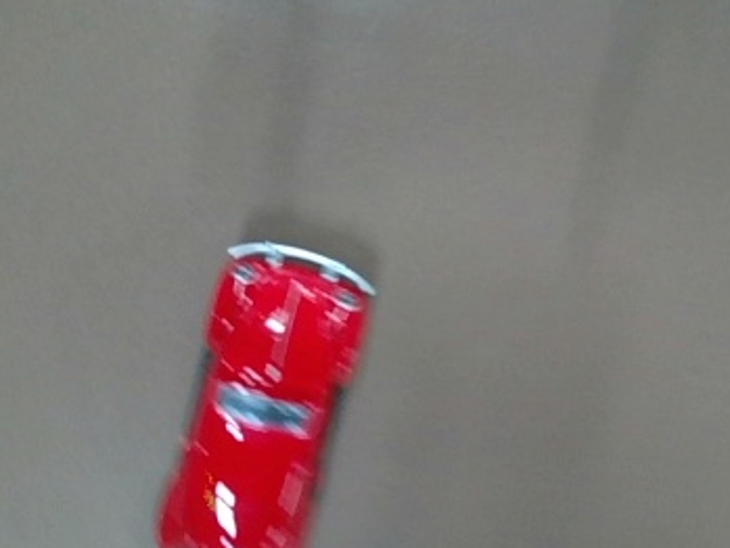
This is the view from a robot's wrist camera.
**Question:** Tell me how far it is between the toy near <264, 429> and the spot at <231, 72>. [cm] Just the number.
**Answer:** 10.4

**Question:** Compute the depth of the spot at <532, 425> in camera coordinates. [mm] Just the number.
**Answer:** 259

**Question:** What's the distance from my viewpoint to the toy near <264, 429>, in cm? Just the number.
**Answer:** 22.9

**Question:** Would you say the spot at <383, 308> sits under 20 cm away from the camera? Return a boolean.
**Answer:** false

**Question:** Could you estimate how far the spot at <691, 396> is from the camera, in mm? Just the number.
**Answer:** 259

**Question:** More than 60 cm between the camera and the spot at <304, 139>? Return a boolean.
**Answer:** false

